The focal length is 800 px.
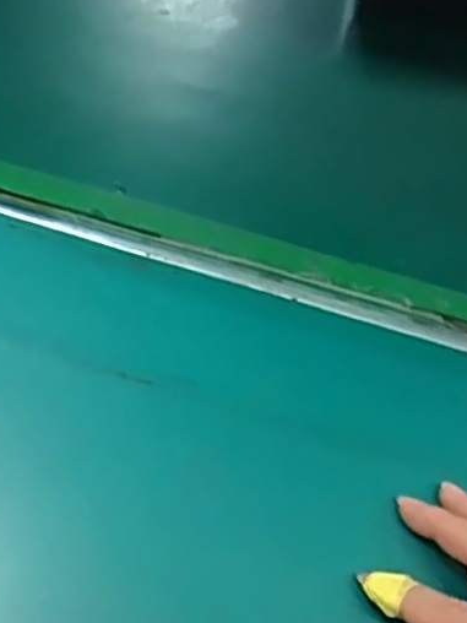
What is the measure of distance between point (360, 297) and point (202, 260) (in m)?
0.092

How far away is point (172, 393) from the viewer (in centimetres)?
43.6

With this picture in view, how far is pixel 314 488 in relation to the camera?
422 mm

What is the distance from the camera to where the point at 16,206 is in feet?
1.520

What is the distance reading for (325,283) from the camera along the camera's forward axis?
0.463m

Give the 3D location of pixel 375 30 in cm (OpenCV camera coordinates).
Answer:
(10.1, -19.9, 55.9)

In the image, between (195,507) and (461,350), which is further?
(461,350)

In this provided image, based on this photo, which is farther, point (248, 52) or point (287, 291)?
point (248, 52)

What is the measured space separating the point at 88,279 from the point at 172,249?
0.051m

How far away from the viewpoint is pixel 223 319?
45.8cm

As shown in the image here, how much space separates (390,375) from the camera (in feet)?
1.489

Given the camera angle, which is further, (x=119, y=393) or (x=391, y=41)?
(x=391, y=41)

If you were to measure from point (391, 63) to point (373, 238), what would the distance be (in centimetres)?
15.5

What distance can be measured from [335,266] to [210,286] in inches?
2.86

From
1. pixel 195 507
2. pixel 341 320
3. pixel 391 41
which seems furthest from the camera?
pixel 391 41

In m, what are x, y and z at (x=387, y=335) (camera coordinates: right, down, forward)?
(0.086, 0.013, 0.461)

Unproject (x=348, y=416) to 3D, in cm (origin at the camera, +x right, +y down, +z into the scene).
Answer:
(6.1, 5.5, 44.4)

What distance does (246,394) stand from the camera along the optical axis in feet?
1.453

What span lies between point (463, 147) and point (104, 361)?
0.876 ft

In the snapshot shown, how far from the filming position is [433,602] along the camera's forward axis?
36.5 cm

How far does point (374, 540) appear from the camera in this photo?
407 millimetres

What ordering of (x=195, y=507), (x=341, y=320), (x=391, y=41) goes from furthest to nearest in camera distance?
(x=391, y=41), (x=341, y=320), (x=195, y=507)

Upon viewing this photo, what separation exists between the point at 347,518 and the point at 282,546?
0.036 meters
